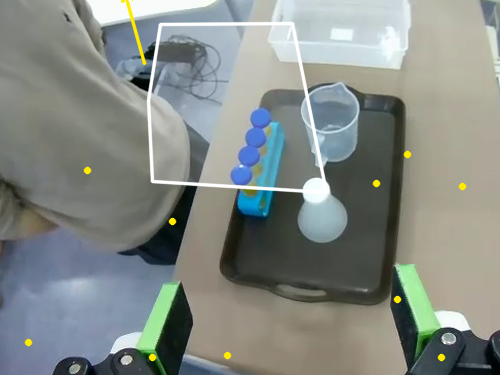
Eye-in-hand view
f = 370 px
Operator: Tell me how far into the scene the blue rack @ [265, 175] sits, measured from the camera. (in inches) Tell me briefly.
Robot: The blue rack @ [265, 175] sits 25.1 in from the camera.
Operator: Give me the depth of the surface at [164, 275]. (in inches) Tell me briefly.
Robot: The scene depth at the surface at [164, 275] is 64.1 in.
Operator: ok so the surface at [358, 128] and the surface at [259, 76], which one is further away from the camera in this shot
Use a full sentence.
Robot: Measured from the camera, the farther of the surface at [358, 128] and the surface at [259, 76] is the surface at [259, 76].
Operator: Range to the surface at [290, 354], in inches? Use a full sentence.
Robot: From the viewpoint of this photo, the surface at [290, 354] is 22.3 in away.
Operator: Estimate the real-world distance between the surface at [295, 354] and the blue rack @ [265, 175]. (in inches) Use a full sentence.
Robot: The Euclidean distance from the surface at [295, 354] to the blue rack @ [265, 175] measures 12.0 in.
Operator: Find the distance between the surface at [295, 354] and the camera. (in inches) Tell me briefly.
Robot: The scene depth at the surface at [295, 354] is 22.2 in.
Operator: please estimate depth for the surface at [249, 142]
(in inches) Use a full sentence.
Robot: The range from the camera to the surface at [249, 142] is 23.7 in.
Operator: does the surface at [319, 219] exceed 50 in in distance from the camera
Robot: No
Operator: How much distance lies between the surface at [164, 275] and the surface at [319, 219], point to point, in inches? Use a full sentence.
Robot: The 3D distance between the surface at [164, 275] and the surface at [319, 219] comes to 48.9 in.
